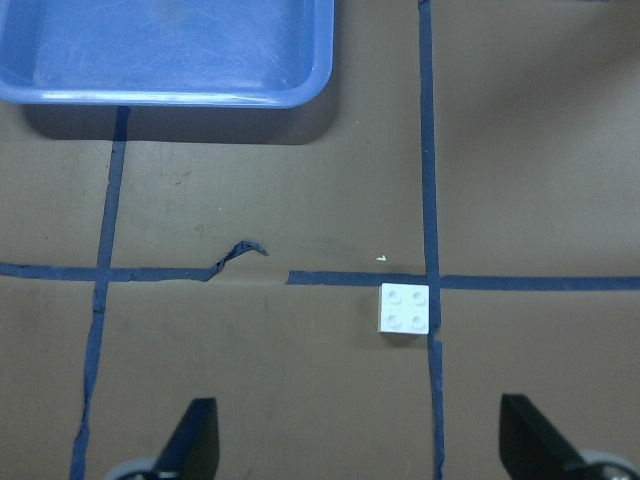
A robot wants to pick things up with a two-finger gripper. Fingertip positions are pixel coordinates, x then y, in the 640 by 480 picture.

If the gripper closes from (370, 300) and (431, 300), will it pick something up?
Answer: Yes

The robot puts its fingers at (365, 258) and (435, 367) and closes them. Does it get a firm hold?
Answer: Yes

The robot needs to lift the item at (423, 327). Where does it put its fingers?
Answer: [[362, 309], [438, 311]]

